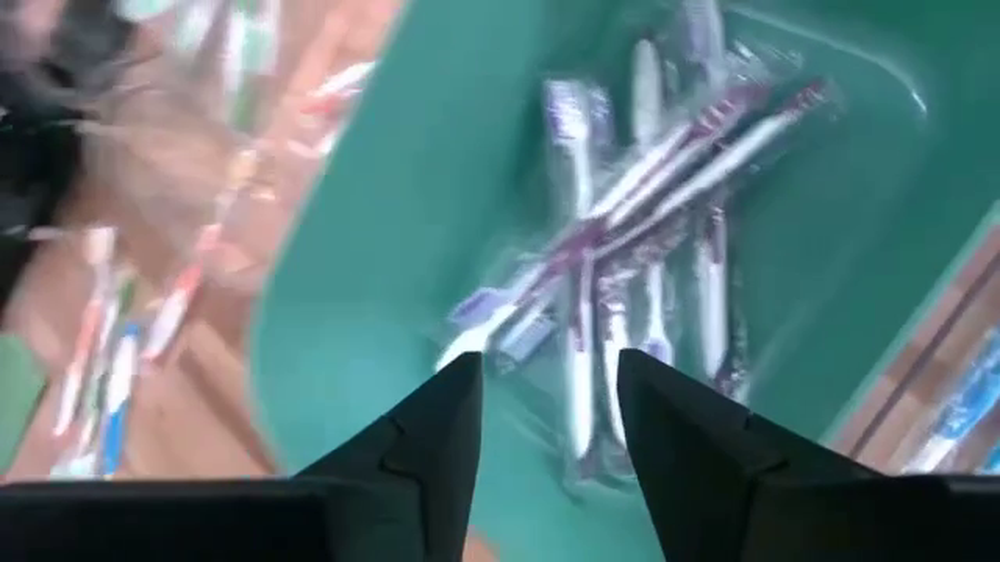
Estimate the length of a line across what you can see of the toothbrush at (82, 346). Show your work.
True size ≈ 16.9 cm
Edge pixels: (69, 425), (103, 227)
Apparent size = sqrt((103 - 69)^2 + (425 - 227)^2) = 201 px
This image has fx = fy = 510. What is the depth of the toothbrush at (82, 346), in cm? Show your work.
Depth = focal length * true size / apparent size = 510 * 16.9 / 201 = 42.9 cm
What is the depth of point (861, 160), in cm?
20.6
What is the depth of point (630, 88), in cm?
24.0
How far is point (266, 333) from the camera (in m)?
0.186
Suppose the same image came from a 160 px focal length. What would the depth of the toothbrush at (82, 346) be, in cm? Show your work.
Depth = focal length * true size / apparent size = 160 * 16.9 / 201 = 13.5 cm
